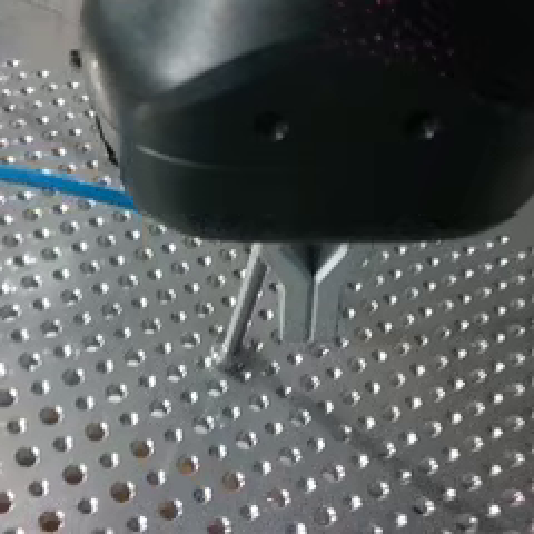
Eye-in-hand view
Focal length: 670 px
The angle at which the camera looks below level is 47 deg.
